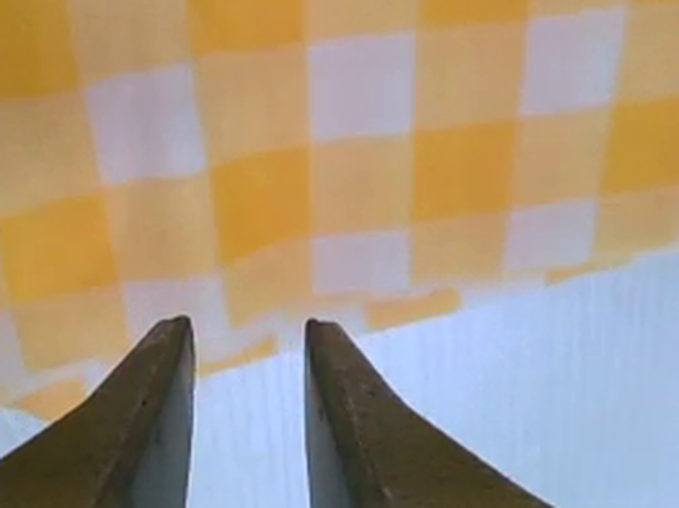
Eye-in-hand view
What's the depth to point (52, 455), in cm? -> ~9.0cm
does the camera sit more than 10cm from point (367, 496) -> No
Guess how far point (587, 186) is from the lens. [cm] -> ~26.4cm
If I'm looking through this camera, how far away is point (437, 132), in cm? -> ~24.2cm
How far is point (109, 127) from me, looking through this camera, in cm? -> ~21.9cm
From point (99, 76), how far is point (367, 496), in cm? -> ~15.1cm
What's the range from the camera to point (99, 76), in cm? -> ~21.1cm
